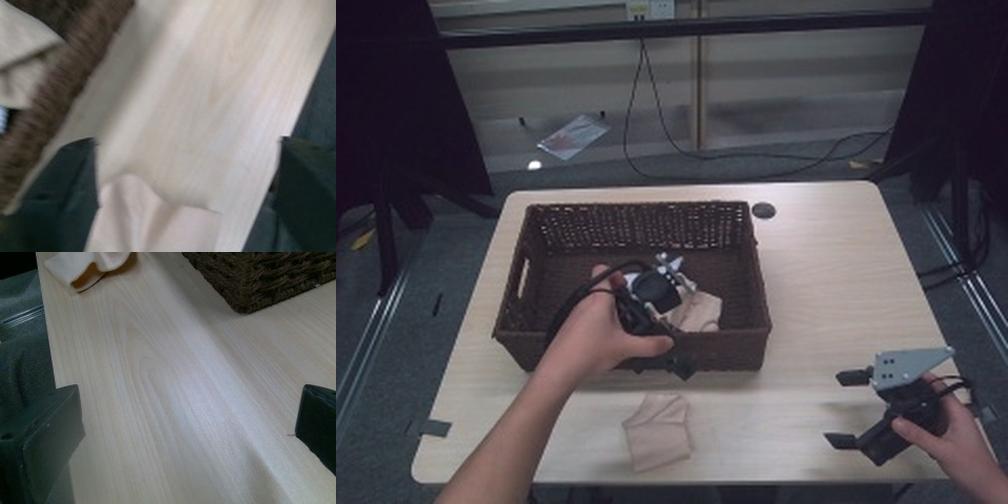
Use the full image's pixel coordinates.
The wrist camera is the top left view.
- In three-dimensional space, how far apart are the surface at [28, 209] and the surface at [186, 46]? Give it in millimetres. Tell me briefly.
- The distance from the surface at [28, 209] to the surface at [186, 46] is 213 millimetres.
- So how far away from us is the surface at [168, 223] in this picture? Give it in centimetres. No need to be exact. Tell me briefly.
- Looking through the camera, the surface at [168, 223] is about 24 centimetres away.
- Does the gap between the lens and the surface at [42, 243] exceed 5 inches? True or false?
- False
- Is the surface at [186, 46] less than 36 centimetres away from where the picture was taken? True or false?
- True
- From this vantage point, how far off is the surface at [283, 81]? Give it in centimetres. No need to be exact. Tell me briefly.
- Looking through the camera, the surface at [283, 81] is about 28 centimetres away.
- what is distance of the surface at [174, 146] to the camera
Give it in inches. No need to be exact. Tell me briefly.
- The depth of the surface at [174, 146] is 10 inches.
